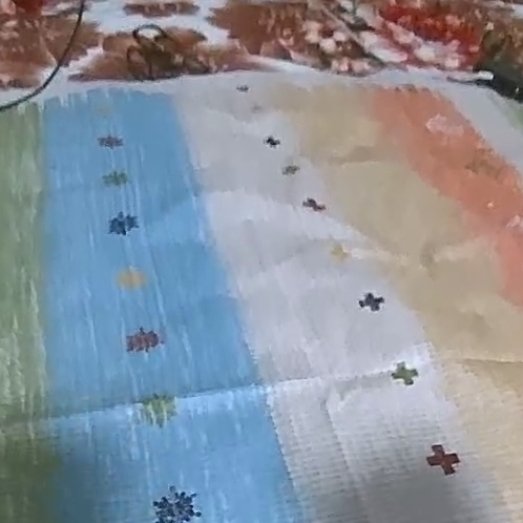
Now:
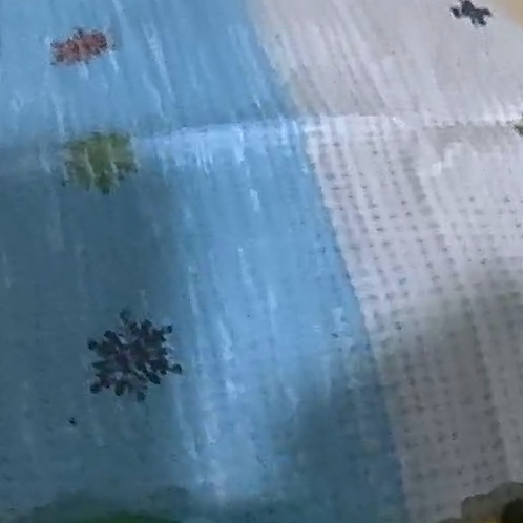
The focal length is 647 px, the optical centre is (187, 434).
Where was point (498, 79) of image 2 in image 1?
[384, 344]
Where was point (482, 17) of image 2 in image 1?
[378, 304]
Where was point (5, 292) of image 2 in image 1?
[108, 476]
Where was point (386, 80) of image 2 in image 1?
[315, 355]
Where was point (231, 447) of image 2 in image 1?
out of view
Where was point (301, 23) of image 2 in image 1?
[267, 322]
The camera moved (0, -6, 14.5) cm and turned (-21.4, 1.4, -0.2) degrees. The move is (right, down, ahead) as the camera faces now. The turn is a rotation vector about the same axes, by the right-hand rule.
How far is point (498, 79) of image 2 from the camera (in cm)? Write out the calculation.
In image 1: (384, 344)
Lens distortion: too large to triangulate
Depth ≈ 18.4 cm
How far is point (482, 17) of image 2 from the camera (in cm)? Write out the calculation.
In image 1: (378, 304)
Lens distortion: too large to triangulate
Depth ≈ 19.4 cm
